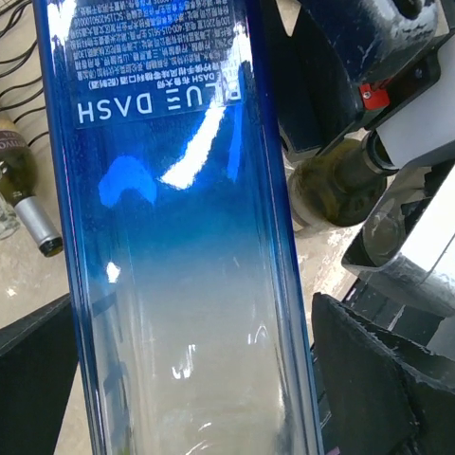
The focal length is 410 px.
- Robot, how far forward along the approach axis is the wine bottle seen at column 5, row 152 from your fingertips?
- about 294mm
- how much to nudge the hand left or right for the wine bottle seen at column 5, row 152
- 235mm left
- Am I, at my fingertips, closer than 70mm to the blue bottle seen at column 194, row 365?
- yes
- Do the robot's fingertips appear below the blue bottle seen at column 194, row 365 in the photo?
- no
